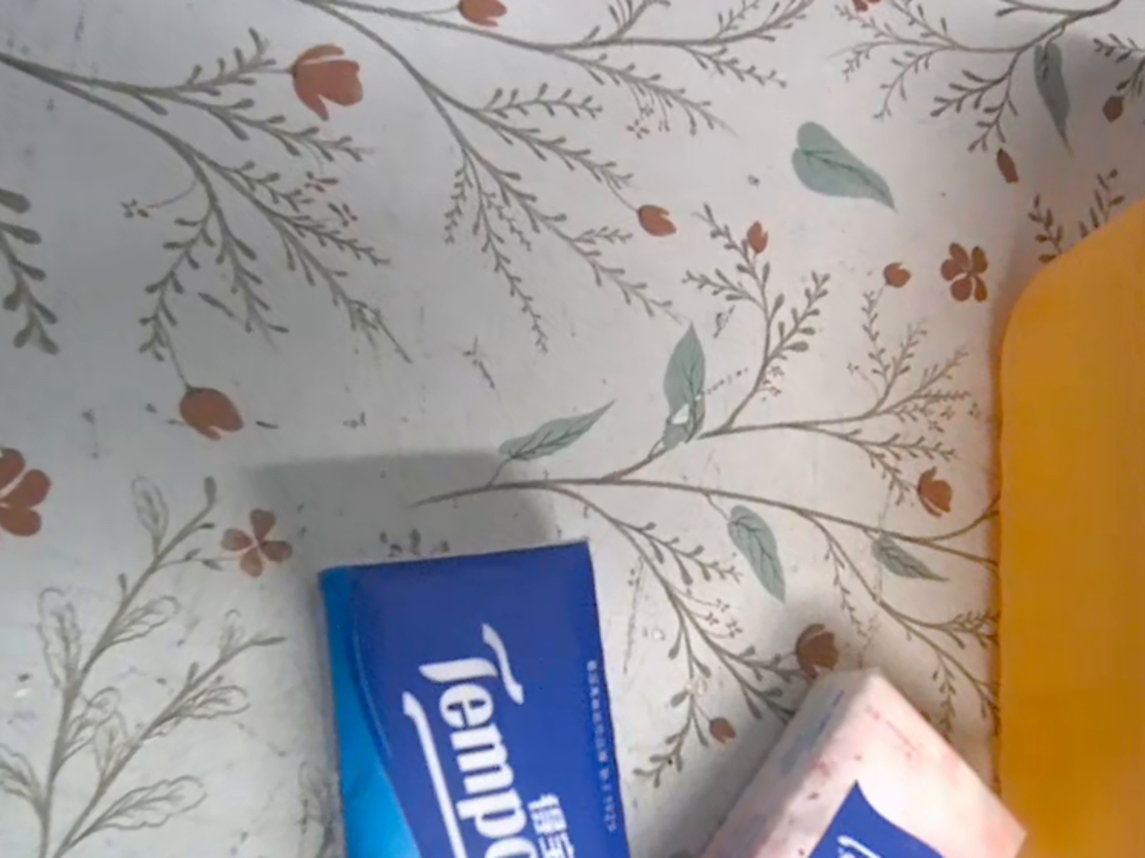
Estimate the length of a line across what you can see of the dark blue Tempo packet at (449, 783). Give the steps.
Physical span ≈ 4.9 cm
Edge pixels: (342, 795), (615, 765)
Span in the image = √((615 - 342)² + (795 - 765)²) = 275 px
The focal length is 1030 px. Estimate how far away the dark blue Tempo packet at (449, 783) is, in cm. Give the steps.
Distance = focal length · physical span / span in the image = 1030 · 4.9 / 275 = 18.4 cm
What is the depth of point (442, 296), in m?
0.228
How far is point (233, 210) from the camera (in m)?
0.214
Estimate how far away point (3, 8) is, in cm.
20.5
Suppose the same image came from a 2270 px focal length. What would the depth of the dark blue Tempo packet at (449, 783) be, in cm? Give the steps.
Distance = focal length · physical span / span in the image = 2270 · 4.9 / 275 = 40.4 cm
